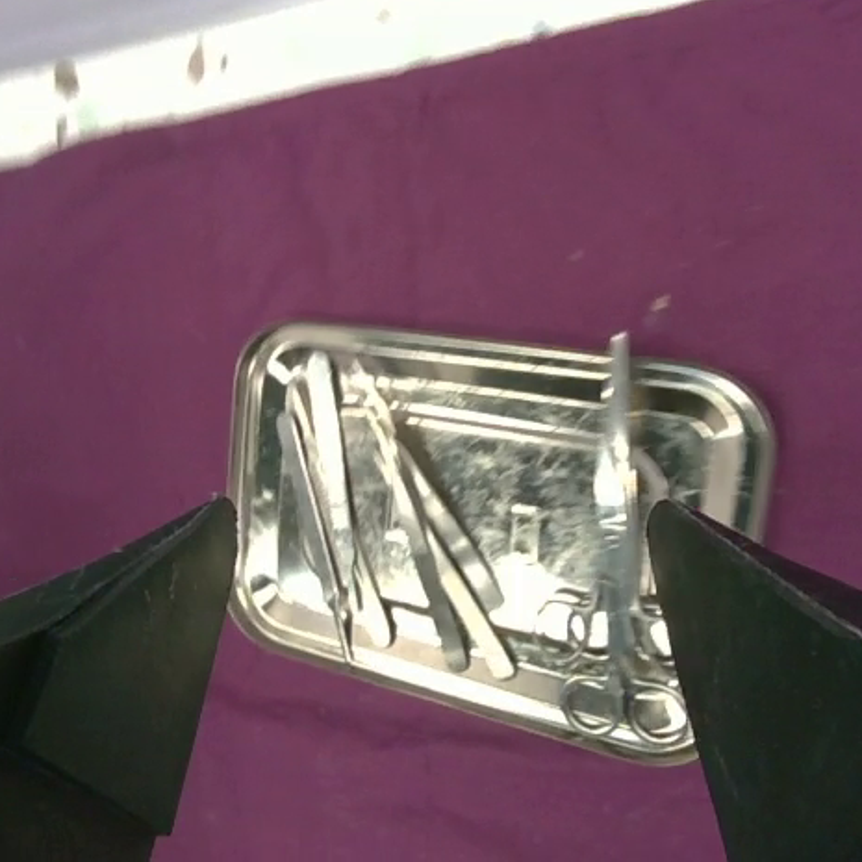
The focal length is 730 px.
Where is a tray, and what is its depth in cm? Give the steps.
Pixel: (492, 356)
Edges: (450, 702), (489, 343)
Span in the image = sqrt((489 - 450)^2 + (702 - 343)^2) = 361 px
Actual span ≈ 16.6 cm
Distance = focal length * actual span / span in the image = 730 * 16.6 / 361 = 33.6 cm
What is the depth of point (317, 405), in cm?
35.3
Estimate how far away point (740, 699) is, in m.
0.103
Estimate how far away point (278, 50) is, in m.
0.351
